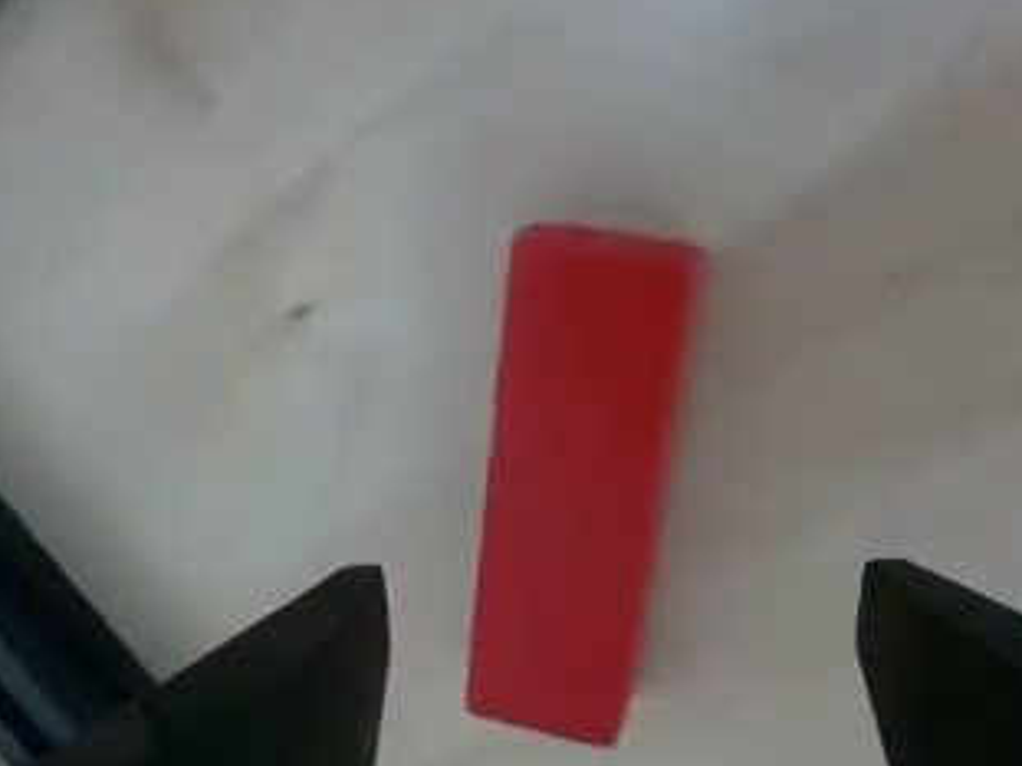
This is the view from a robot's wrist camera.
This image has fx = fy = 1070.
the red bar block @ [583, 514] range from camera = 15.2 cm.
the red bar block @ [583, 514] span across = 2.6 cm.
